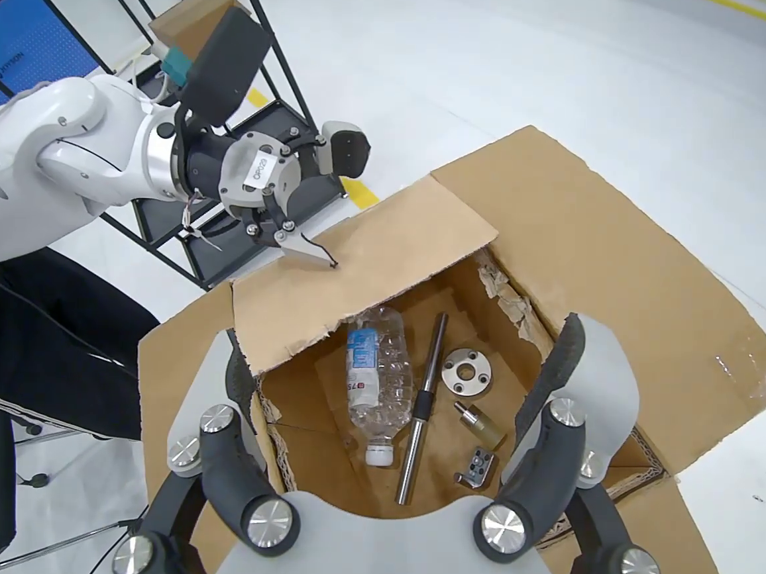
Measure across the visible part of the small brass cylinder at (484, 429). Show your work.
Actual size ≈ 6.5 cm
Edge pixels: (457, 400), (499, 446)
Size in the image = √((499 - 457)² + (446 - 400)²) = 62 px
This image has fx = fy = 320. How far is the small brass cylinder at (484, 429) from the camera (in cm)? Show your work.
Distance from the camera = focal length × actual size / size in the image = 320 × 6.5 / 62 = 33.5 cm
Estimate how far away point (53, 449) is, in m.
1.251
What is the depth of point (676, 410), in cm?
18.9
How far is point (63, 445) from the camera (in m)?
1.253
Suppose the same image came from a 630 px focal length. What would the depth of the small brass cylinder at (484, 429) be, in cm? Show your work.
Distance from the camera = focal length × actual size / size in the image = 630 × 6.5 / 62 = 66.0 cm
